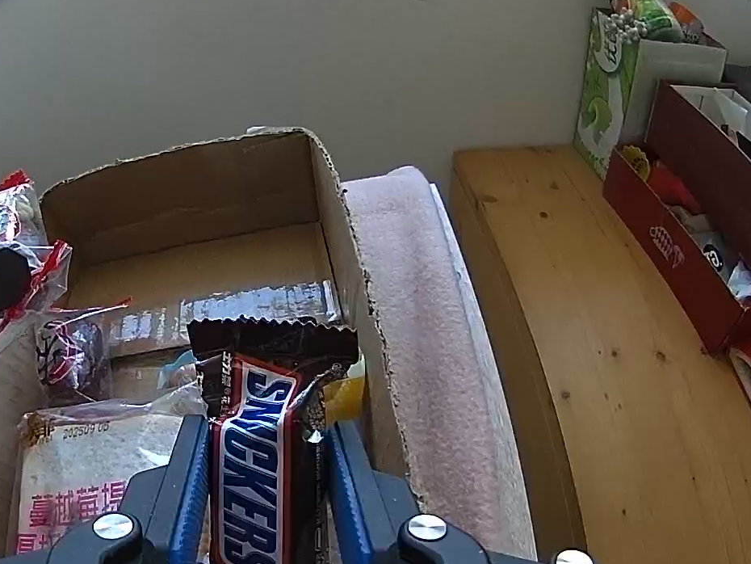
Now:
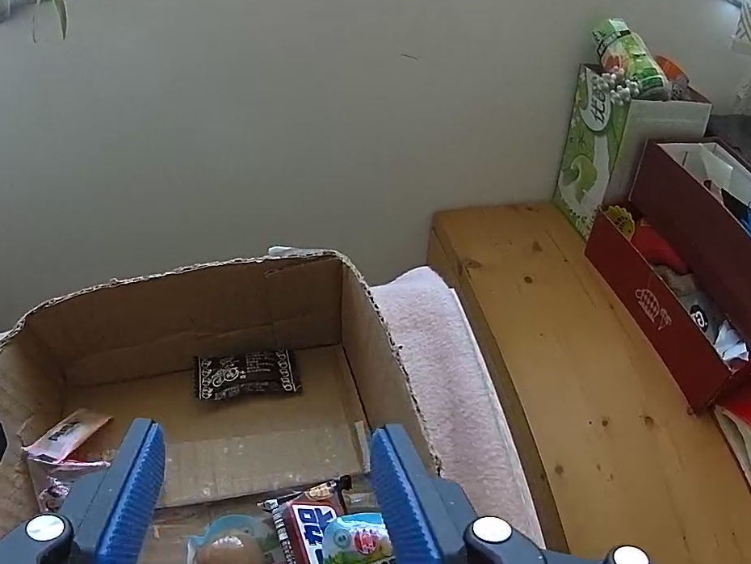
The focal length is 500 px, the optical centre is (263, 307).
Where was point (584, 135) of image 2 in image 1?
[598, 77]
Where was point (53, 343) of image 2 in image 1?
[68, 220]
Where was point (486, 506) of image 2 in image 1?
[442, 357]
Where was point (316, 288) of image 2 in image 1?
[289, 165]
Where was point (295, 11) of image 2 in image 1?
out of view
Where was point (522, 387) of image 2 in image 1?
[532, 314]
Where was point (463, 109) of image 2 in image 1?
[477, 50]
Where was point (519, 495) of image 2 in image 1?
[476, 351]
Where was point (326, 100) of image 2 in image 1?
[343, 41]
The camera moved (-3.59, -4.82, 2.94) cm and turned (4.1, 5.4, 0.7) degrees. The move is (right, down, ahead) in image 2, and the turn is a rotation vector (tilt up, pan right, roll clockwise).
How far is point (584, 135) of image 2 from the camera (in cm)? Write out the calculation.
Same point in image 1: (598, 77)
Lens distortion: too large to triangulate
Depth by eye ≈ 57.4 cm
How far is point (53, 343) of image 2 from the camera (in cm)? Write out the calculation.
Same point in image 1: (68, 220)
Lens distortion: too large to triangulate
Depth by eye ≈ 23.8 cm
